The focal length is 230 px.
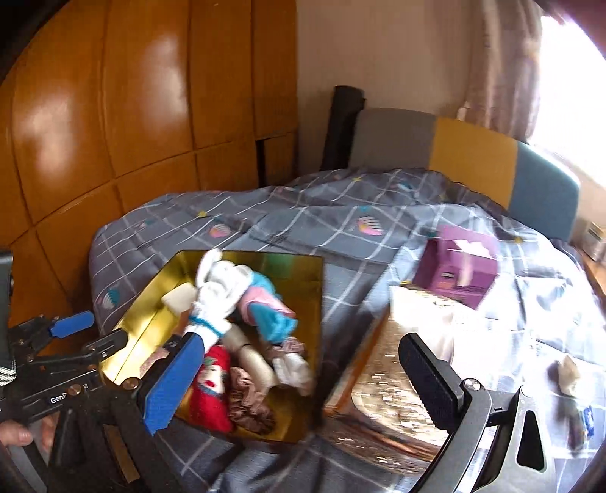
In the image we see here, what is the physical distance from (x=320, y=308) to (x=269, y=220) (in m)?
0.325

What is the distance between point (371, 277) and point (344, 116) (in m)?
0.995

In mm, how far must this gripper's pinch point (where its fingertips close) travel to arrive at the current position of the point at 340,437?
109

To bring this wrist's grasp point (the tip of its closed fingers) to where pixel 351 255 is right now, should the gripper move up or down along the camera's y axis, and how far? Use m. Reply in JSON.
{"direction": "up", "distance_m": 0.057}

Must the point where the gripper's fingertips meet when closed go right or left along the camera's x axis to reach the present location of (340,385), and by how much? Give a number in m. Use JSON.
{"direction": "right", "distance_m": 0.029}

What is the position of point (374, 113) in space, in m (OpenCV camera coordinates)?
(0.341, -0.704, 0.879)

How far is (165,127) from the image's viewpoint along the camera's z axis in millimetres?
706

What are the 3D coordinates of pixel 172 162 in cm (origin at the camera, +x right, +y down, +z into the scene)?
(-54.6, -43.2, 80.6)

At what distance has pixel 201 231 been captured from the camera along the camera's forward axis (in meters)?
0.564

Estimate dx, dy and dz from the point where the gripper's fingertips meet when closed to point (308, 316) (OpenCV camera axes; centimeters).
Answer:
(1.0, 3.8, 20.6)

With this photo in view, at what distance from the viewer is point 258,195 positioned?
2.398 feet

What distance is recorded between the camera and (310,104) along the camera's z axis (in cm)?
122.0

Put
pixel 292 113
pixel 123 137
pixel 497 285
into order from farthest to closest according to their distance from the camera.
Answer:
pixel 292 113 > pixel 123 137 > pixel 497 285

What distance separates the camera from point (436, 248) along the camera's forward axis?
0.253 metres

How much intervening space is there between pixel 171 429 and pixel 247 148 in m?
1.226

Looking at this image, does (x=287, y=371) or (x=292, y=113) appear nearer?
(x=287, y=371)

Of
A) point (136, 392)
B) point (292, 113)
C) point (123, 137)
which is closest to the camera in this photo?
point (136, 392)

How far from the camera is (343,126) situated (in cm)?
101.7

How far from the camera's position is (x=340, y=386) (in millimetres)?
158

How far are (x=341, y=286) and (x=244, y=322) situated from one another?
0.584 feet

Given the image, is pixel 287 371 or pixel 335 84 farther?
pixel 335 84

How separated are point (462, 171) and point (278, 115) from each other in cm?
104.2

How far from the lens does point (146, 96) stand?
1.847 feet

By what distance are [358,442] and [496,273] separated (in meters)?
0.259

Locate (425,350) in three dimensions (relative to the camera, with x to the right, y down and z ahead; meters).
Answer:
(0.053, 0.036, 0.085)

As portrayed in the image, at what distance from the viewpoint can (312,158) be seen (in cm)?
142.0
